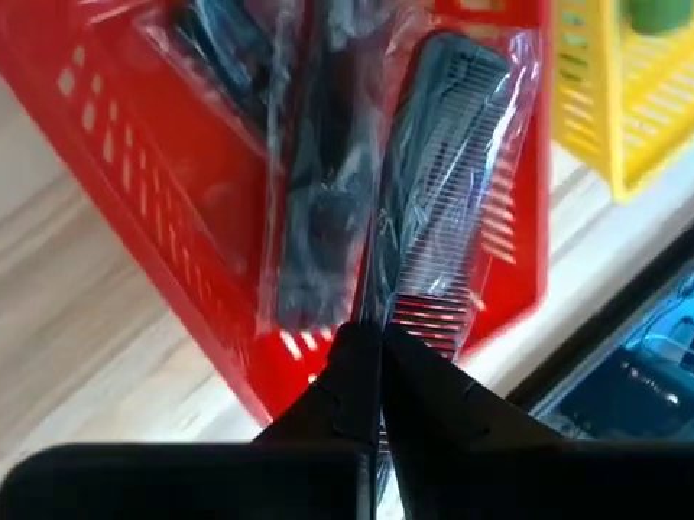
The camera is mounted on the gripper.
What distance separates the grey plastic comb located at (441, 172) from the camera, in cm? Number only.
11.4
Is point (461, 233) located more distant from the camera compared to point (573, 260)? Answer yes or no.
no
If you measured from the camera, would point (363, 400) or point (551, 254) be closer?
point (363, 400)
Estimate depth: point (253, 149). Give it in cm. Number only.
13.1
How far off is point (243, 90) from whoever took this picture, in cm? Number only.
12.3
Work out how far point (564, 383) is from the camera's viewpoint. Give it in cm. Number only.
30.7
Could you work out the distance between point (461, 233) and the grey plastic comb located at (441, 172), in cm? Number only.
1.6
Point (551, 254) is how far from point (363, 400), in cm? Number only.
19.4
